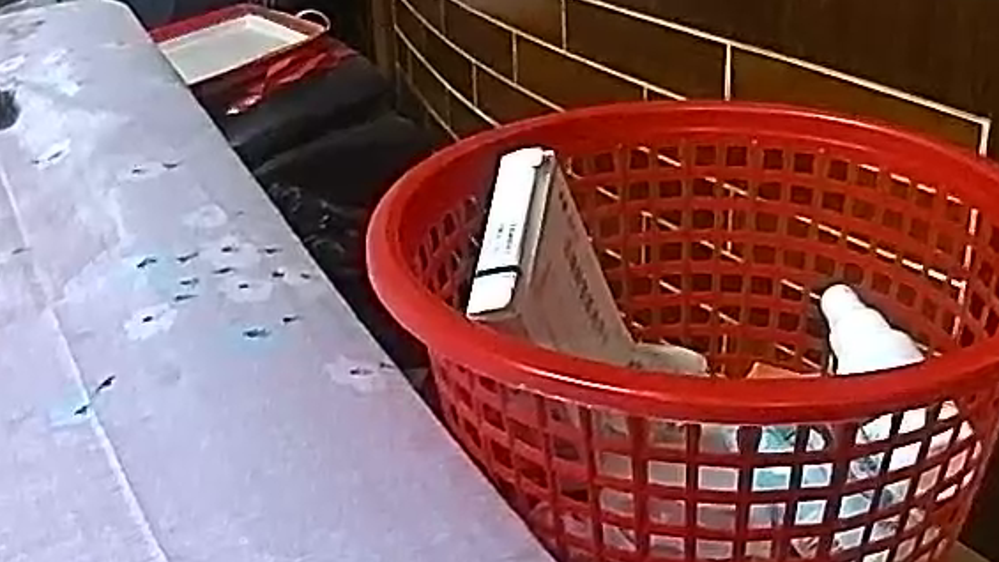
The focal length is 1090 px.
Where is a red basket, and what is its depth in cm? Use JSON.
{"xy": [732, 400], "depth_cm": 23.1}
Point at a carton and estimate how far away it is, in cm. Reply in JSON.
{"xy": [545, 262], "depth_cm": 27.5}
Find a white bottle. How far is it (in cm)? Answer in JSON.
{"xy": [863, 331], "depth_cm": 37.6}
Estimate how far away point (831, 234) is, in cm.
40.3
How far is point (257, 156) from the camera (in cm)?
114.0
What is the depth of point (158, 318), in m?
0.33
